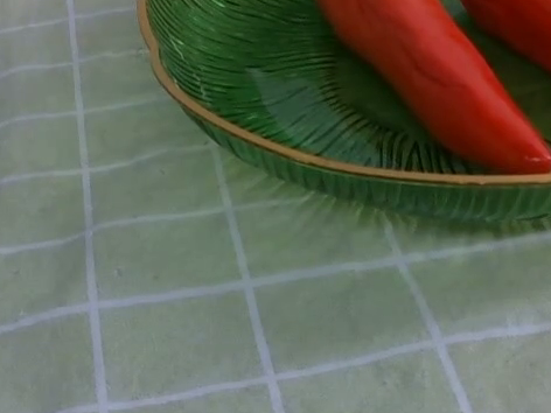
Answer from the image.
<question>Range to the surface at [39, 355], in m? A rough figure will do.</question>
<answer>0.31</answer>
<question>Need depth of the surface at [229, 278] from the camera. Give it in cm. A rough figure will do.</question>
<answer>33</answer>
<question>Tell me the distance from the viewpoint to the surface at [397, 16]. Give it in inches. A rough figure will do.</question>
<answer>15</answer>
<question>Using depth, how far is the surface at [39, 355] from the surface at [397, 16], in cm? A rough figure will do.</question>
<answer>18</answer>
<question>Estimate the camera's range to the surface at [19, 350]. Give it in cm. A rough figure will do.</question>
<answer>31</answer>
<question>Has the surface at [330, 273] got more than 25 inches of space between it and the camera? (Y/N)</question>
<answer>N.</answer>
